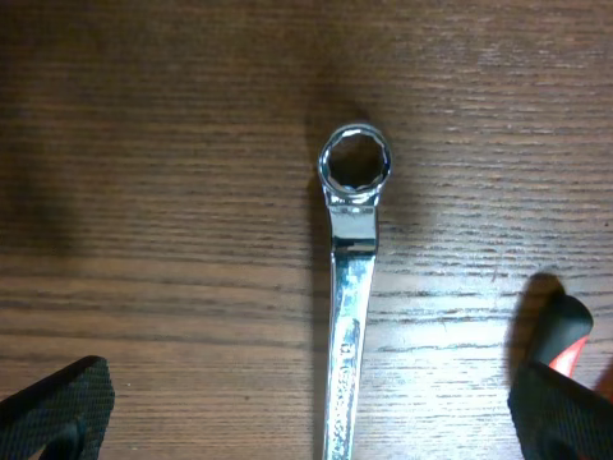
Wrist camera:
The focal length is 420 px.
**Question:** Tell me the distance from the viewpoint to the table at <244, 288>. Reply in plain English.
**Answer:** The table at <244, 288> is at a depth of 0.123 metres.

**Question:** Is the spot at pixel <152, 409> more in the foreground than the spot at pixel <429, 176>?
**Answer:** No

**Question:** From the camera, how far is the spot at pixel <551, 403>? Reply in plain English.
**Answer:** The image puts the spot at pixel <551, 403> at a depth of 0.079 metres.

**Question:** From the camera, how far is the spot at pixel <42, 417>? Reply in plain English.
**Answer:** From where the picture was taken, the spot at pixel <42, 417> is about 0.072 metres away.

